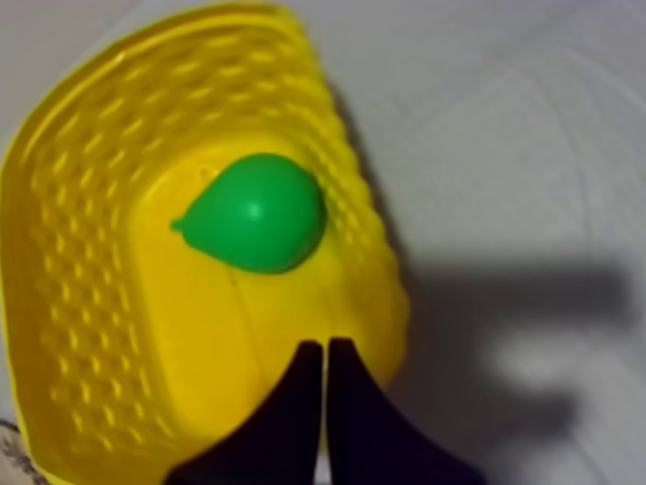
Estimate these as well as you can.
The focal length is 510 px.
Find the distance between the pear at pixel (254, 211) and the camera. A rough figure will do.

252 mm

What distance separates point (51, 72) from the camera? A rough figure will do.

402 mm

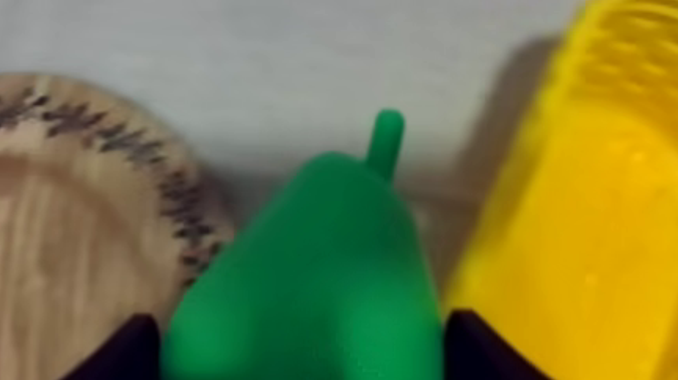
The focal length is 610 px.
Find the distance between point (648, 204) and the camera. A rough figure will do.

320 mm

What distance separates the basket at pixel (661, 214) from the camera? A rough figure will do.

319 mm

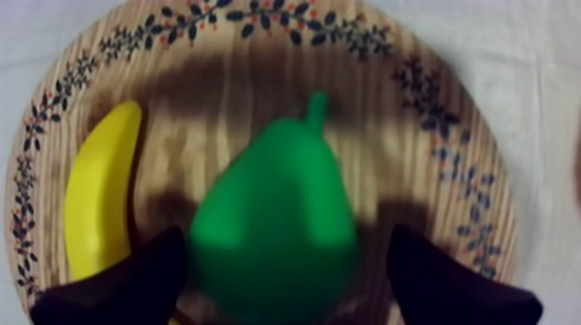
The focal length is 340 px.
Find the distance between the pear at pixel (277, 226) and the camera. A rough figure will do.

112 mm

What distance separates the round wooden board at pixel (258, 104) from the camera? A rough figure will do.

153 mm

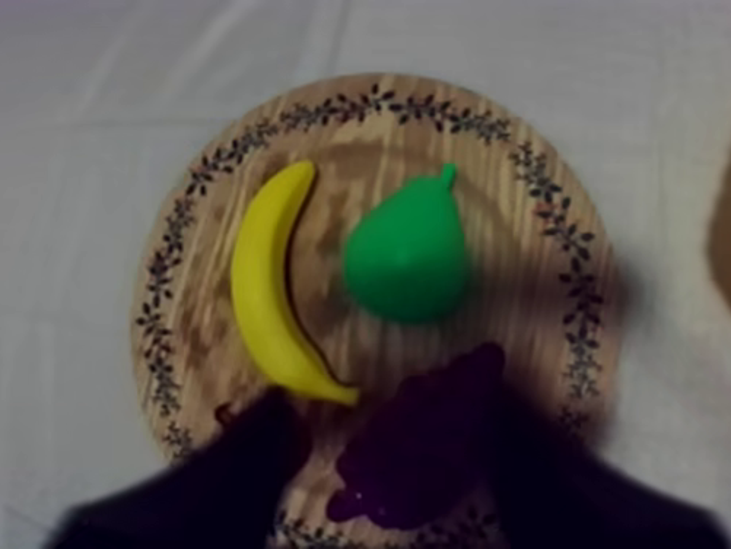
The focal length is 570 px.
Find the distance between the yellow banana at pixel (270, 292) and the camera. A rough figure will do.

319 mm

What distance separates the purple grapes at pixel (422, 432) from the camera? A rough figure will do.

266 mm

